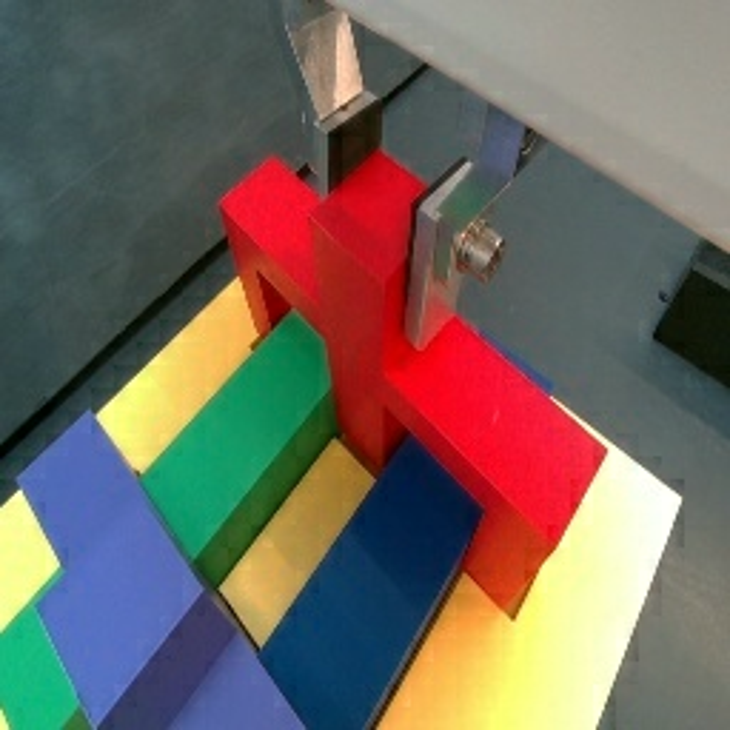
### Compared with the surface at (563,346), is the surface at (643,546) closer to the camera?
Yep.

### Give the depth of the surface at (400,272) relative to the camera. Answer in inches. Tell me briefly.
4.8 inches.

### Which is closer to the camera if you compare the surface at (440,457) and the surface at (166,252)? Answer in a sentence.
The surface at (440,457) is closer.

